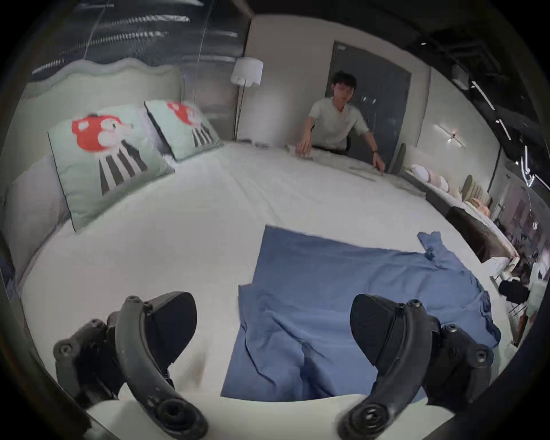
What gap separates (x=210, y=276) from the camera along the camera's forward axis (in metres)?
0.223

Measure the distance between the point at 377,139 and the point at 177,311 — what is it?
3140mm

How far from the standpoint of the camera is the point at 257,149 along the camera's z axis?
3.109 ft

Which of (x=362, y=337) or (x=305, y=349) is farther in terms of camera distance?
(x=305, y=349)

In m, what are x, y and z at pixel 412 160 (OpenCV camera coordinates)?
(2.359, -1.025, 2.025)

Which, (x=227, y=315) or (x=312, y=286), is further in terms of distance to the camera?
(x=312, y=286)

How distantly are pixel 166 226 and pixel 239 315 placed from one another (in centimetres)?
23.8

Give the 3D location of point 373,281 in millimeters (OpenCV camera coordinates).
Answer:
(176, 110, 245)

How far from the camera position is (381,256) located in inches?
11.70

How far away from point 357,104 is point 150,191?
2.902m

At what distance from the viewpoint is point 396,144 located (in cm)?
216.3

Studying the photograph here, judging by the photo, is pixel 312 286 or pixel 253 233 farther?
pixel 253 233

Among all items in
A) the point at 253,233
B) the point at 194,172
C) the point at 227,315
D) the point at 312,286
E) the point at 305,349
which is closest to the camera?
the point at 305,349

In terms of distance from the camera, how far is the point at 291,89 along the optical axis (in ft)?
6.443

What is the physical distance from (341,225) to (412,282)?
0.720 ft

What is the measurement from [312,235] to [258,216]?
0.127 meters

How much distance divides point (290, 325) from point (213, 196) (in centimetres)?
35.8

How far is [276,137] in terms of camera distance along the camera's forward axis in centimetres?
241.8

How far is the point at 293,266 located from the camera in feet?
0.846

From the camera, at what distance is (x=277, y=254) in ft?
0.906

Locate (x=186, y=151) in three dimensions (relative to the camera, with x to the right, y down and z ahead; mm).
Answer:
(-431, -329, 672)

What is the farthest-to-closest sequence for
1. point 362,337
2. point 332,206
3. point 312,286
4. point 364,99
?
point 364,99
point 332,206
point 312,286
point 362,337

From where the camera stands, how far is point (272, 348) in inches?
5.96
